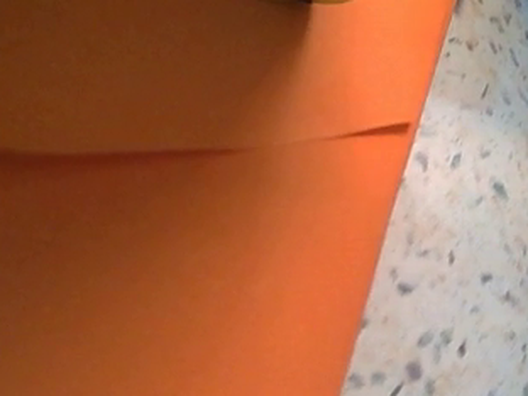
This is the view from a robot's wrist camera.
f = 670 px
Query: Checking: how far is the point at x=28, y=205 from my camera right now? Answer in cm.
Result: 6.5 cm
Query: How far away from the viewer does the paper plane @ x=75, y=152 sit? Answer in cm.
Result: 6.8 cm
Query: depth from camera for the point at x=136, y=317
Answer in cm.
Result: 6.7 cm
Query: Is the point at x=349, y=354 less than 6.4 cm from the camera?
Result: Nope
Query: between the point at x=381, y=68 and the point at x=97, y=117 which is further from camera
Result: The point at x=381, y=68
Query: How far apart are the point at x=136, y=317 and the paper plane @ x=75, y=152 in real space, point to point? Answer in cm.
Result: 1.8 cm
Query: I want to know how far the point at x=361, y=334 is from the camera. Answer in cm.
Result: 8.7 cm
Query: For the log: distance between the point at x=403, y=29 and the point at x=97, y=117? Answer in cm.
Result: 5.6 cm
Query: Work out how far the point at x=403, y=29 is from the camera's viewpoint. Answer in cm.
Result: 10.6 cm
